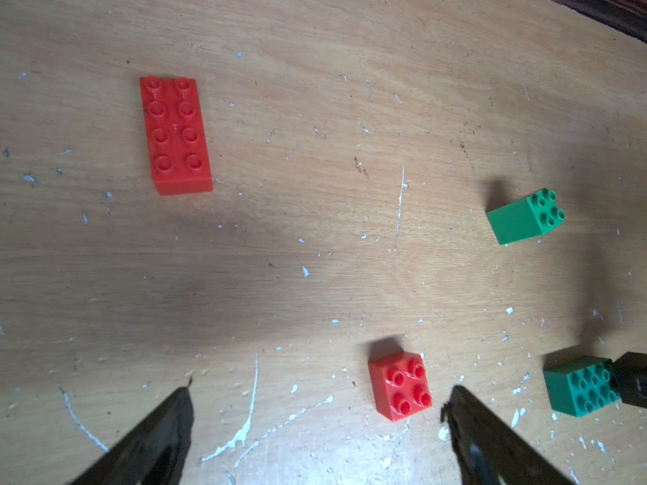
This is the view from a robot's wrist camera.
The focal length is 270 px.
The camera is separated from the spot at pixel (441, 332) by 22.1 centimeters.
The spot at pixel (446, 397) lies at roughly 21.1 centimeters from the camera.
Relative to the camera, the spot at pixel (379, 349) sits at a depth of 20.0 centimeters.
